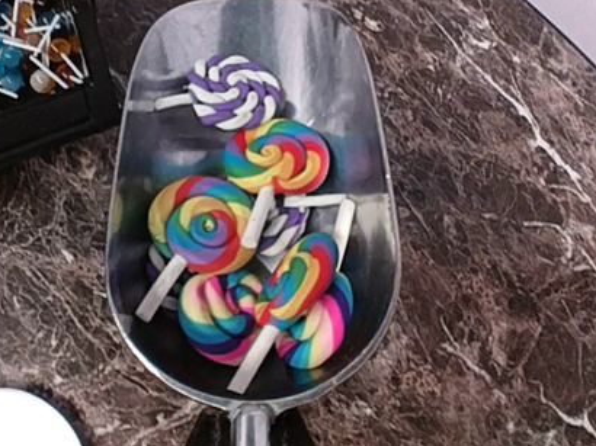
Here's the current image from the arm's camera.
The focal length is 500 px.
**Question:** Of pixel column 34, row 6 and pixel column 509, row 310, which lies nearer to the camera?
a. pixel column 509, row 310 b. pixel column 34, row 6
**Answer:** b. pixel column 34, row 6

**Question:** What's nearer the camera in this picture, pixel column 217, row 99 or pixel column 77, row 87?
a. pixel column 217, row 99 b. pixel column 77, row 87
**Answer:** a. pixel column 217, row 99

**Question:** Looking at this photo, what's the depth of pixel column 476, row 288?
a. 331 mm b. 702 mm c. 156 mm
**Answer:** a. 331 mm

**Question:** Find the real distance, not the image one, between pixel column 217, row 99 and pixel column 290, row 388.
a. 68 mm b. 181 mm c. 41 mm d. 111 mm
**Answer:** a. 68 mm

